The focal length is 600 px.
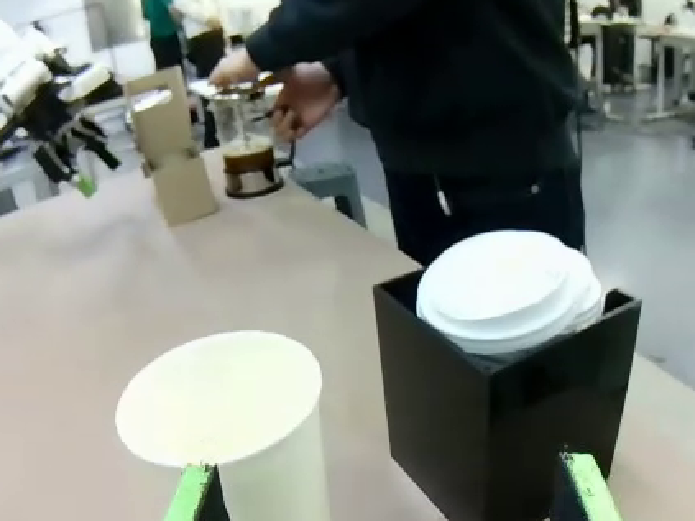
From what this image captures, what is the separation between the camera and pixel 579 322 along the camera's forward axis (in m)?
0.30

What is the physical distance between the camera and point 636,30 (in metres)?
4.51

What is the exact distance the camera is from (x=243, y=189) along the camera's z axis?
38.22 inches

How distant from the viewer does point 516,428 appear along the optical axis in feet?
0.94

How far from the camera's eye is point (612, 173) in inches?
140.33

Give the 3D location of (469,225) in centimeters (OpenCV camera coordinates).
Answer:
(15.4, -4.5, 75.5)

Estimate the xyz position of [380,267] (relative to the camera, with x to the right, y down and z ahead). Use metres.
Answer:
(0.037, 0.007, 0.684)

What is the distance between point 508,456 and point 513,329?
0.07 m

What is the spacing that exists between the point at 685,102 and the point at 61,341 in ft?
18.57

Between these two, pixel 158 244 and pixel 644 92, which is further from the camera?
pixel 644 92

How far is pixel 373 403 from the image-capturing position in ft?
1.55

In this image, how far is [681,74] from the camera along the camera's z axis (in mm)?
4865

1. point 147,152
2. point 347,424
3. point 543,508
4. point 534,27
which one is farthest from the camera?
point 147,152

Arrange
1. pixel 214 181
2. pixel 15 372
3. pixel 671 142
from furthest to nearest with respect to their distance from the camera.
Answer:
1. pixel 671 142
2. pixel 214 181
3. pixel 15 372

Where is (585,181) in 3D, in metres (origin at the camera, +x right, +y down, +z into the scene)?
(1.452, -0.507, 3.471)

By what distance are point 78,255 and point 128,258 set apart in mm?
110

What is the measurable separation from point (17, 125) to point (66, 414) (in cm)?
45.5

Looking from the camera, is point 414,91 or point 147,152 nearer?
point 414,91

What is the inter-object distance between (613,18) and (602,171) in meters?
1.84

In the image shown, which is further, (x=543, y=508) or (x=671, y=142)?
(x=671, y=142)

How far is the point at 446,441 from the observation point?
0.32 meters

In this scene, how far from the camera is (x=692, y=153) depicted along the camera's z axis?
3.89m

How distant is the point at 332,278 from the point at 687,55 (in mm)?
5640
